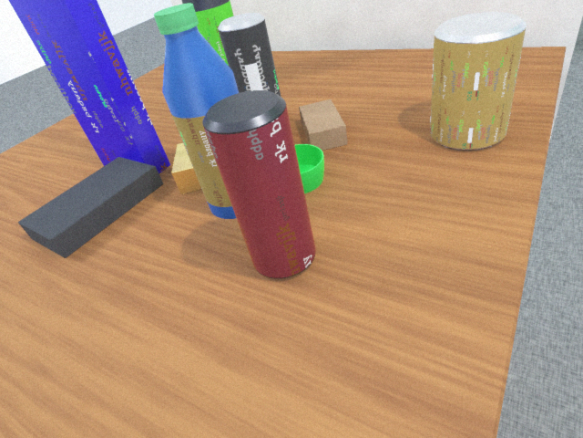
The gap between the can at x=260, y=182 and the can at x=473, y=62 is 18 cm.
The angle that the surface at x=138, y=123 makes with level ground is 90°.
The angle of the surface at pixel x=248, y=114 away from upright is 89°.
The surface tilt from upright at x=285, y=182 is 0°.
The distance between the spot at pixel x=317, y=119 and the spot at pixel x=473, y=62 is 17 cm.
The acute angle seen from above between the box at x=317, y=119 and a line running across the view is 82°.
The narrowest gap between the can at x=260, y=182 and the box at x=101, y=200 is 18 cm.
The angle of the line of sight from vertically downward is 51°.
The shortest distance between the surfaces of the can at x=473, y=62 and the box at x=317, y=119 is 9 cm.
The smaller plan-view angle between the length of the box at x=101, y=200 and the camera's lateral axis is 56°.
